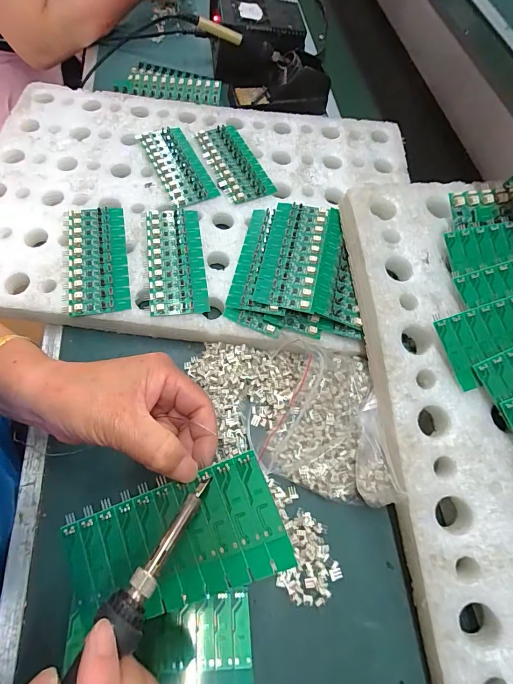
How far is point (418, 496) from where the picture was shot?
0.327 meters

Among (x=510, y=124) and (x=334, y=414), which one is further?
(x=510, y=124)

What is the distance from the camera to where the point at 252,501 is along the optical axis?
225mm

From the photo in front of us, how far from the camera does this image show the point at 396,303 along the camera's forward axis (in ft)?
1.173

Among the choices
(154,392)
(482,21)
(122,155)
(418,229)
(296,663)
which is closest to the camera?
(154,392)

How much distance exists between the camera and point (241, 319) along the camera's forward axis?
1.255 feet

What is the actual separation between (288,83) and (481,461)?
0.553 meters

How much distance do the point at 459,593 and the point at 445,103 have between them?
0.708 meters

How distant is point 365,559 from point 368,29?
3.485 ft

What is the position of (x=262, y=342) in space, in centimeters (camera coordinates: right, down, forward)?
(0.3, -0.2, 38.9)

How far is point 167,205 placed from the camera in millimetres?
421

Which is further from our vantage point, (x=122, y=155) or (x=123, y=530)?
(x=122, y=155)

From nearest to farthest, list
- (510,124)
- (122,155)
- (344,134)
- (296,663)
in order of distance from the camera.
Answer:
(296,663) < (122,155) < (344,134) < (510,124)

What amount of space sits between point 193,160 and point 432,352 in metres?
0.365

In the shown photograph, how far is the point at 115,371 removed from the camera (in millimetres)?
225

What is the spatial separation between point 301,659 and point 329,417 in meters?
0.189

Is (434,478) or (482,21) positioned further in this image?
(482,21)

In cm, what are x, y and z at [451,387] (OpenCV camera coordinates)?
(16.5, 3.5, 34.4)

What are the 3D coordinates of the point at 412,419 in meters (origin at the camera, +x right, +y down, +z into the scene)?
(0.130, 0.062, 0.338)

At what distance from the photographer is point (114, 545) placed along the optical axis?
0.776ft

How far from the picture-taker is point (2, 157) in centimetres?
41.2

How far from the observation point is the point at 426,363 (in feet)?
1.141

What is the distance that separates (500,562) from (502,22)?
1099 millimetres
